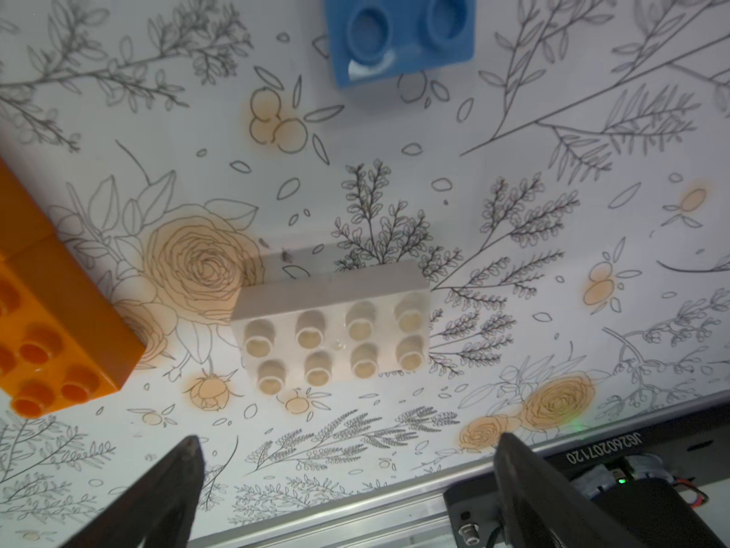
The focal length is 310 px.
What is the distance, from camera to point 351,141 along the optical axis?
9.1 cm

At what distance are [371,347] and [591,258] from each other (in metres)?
0.093

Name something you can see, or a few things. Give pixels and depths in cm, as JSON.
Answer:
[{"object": "white brick", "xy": [332, 332], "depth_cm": 9.8}]

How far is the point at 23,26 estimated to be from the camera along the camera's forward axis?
0.219 feet

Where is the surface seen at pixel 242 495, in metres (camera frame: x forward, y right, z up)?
(0.164, -0.068, -0.114)

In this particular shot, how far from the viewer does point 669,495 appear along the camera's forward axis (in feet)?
0.633

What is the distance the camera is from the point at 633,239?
0.125 metres

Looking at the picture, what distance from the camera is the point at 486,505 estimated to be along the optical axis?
193mm

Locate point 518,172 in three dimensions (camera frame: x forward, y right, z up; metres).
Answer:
(0.104, 0.050, 0.031)

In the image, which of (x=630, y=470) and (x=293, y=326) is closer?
(x=293, y=326)

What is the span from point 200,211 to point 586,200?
0.131 metres

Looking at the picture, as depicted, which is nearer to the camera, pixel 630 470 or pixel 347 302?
pixel 347 302

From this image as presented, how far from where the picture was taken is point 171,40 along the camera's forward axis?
0.239 feet

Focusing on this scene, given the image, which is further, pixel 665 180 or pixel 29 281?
pixel 665 180

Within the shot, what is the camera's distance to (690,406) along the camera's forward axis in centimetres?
18.9

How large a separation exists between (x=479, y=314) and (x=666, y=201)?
75 millimetres

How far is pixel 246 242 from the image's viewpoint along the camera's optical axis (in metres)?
0.100

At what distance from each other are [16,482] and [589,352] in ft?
0.907
